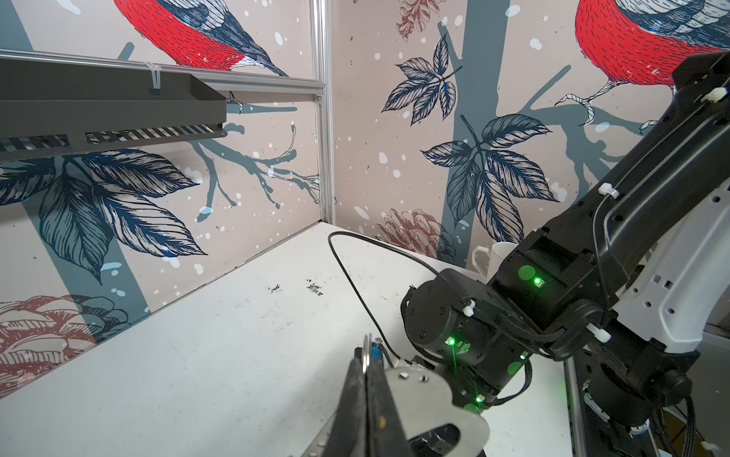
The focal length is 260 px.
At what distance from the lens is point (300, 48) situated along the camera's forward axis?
729 mm

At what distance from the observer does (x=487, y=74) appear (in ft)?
1.849

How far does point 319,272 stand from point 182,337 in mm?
299

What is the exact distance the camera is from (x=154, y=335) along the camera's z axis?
0.476 metres

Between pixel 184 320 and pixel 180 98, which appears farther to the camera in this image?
pixel 184 320

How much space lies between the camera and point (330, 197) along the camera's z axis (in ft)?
3.104

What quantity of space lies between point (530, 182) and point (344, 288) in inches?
19.18

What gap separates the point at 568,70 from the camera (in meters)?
0.492

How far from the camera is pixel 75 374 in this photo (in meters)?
0.408

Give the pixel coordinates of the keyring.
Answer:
[367,356]

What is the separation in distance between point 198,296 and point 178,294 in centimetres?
6.2

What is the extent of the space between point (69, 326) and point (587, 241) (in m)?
0.761

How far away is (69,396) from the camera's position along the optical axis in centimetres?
37.8

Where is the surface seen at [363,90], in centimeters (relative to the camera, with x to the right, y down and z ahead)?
(0.1, -35.5, 74.1)

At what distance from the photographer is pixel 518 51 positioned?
1.714 ft

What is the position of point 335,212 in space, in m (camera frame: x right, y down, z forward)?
(-0.106, -0.037, 0.973)

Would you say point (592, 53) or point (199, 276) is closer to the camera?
point (592, 53)

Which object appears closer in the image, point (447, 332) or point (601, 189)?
point (447, 332)
